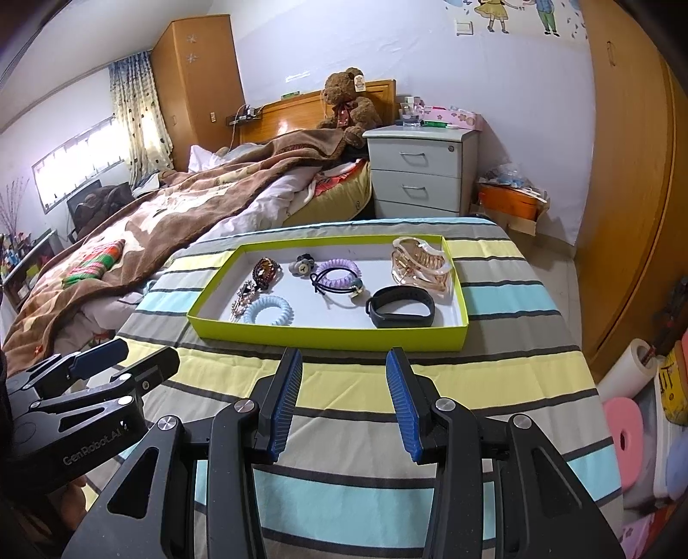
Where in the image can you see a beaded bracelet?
(267, 271)

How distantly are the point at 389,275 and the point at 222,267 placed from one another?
0.211 meters

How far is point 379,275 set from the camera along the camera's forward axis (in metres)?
0.310

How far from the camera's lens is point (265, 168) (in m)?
1.047

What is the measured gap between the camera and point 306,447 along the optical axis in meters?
0.167

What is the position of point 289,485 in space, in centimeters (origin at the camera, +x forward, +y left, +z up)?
(14.4, 3.6, -13.6)

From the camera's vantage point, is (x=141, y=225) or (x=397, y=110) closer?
(x=141, y=225)

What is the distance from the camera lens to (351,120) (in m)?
1.038

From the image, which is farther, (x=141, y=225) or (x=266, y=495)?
(x=141, y=225)

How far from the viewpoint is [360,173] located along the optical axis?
1050 millimetres

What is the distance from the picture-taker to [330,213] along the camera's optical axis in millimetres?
971

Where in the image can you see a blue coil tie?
(269,311)

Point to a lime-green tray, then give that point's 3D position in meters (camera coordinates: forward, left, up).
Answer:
[327, 336], at (0.219, 0.012, -0.039)

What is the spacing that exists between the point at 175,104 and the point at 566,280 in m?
3.016

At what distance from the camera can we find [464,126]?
2.999 feet

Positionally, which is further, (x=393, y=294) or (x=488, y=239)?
(x=488, y=239)

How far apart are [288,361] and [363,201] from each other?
1057 millimetres

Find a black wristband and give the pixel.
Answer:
(402,306)

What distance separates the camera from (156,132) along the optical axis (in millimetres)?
1784

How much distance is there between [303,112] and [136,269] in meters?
1.491

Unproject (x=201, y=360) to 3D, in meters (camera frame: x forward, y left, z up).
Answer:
(0.241, 0.147, -0.075)

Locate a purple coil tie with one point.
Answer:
(338, 271)
